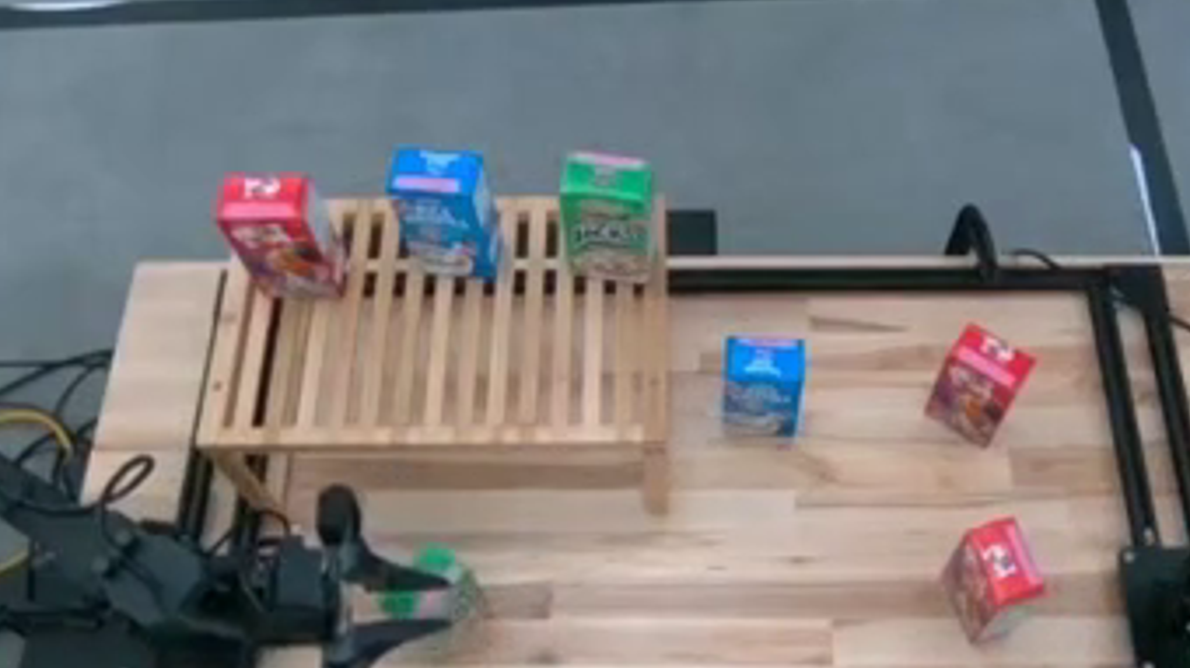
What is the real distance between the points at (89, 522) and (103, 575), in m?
0.04
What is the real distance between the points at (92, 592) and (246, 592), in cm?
11.0
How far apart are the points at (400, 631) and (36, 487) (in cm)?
29.2
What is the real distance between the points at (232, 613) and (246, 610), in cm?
1.1
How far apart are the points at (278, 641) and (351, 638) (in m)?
0.06
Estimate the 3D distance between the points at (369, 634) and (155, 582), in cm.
15.4
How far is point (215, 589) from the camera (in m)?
0.79
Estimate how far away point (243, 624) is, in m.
0.83
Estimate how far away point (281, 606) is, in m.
0.78
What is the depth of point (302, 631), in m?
0.82
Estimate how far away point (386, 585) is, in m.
0.88
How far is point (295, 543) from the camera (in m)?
0.80
